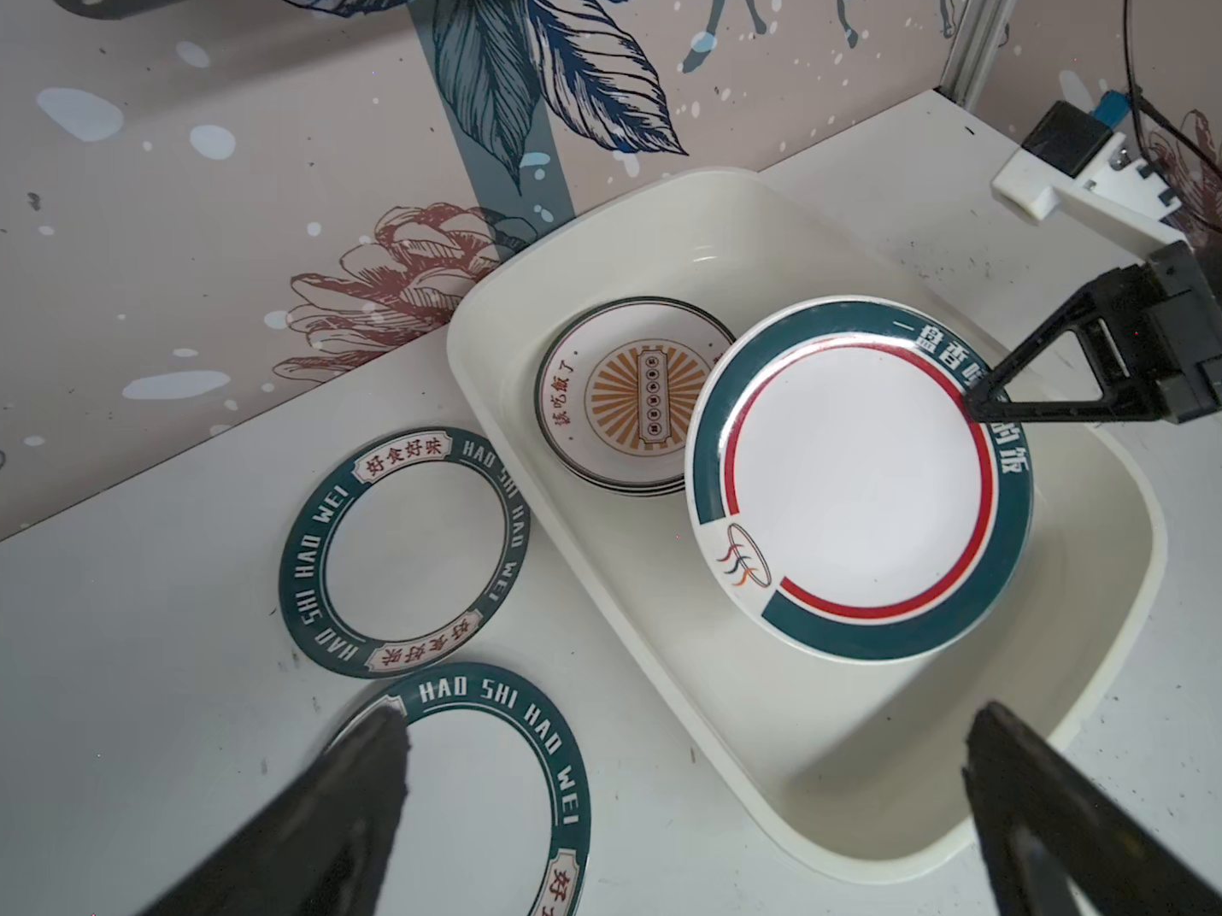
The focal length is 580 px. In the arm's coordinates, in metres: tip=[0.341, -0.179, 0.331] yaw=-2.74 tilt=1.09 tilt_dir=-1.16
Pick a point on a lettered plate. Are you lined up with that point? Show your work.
Lettered plate: at (860, 501)
Where the gripper would land if lowered straight down: (691, 819)
Offset right in the picture ≈ 0.095 m
Offset up in the picture ≈ 0.128 m
Picture right, in the arm's axes = (cos(yaw), sin(yaw)) = (cos(-2.74), sin(-2.74)) = (-0.920, -0.391)
Picture up, in the arm's axes = (-sin(yaw), cos(yaw)) = (0.391, -0.920)
Move = offset right * picture right + offset up * picture up = 0.095 * (-0.920, -0.391) + 0.128 * (0.391, -0.920) = (-0.037, -0.155) m
Goal = tip + move = (0.341, -0.179) + (-0.037, -0.155) = (0.304, -0.334) m
Length of the move = sqrt((-0.037)^2 + (-0.155)^2) = 0.159 m
Lined up (within 0.02 m)? 0.159 >= 0.02, so no
